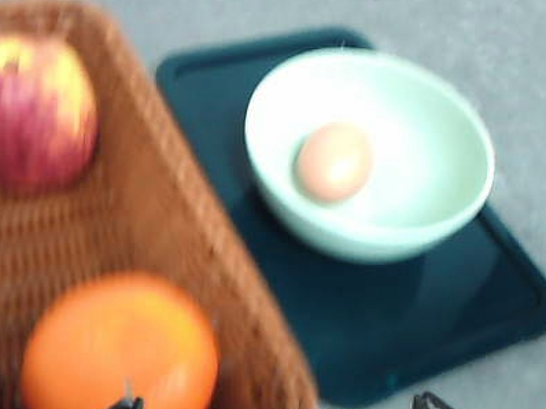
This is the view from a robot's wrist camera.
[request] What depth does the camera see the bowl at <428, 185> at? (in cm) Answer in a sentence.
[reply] In this image, the depth of the bowl at <428, 185> is roughly 37.7 cm.
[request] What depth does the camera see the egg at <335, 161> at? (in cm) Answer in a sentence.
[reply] In this image, the depth of the egg at <335, 161> is roughly 36.2 cm.
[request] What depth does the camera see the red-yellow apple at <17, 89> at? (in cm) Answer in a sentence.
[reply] In this image, the depth of the red-yellow apple at <17, 89> is roughly 28.8 cm.
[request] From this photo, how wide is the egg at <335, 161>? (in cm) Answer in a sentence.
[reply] Width-wise, the egg at <335, 161> comes in at 4.6 cm.
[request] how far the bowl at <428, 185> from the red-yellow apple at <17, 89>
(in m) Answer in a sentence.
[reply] A straight line from the bowl at <428, 185> to the red-yellow apple at <17, 89> would be 0.231 m long.
